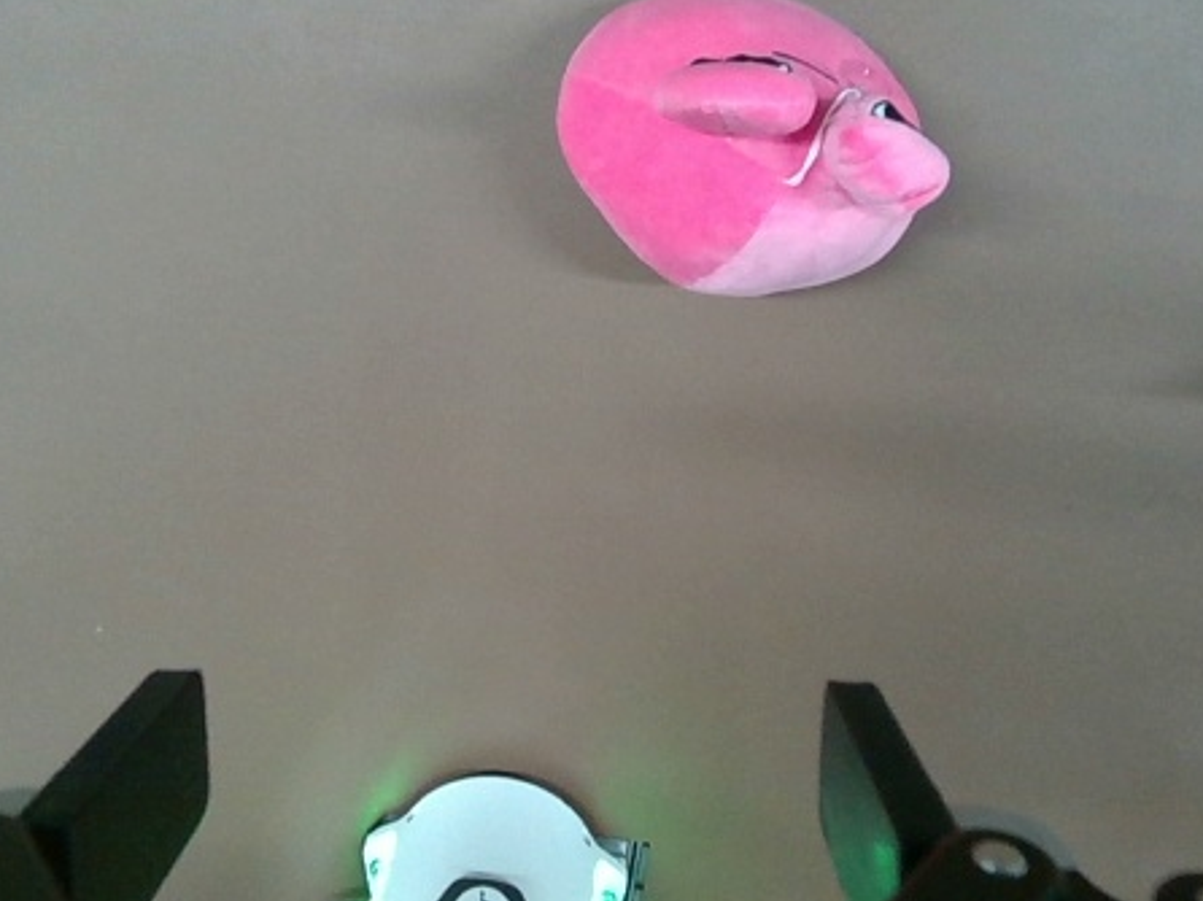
11 centimeters wide hole, the pink toy pass or not Answer: no
Camera-to-pink toy range? Answer in a sentence. Answer: The pink toy sits 43.7 centimeters from the camera.
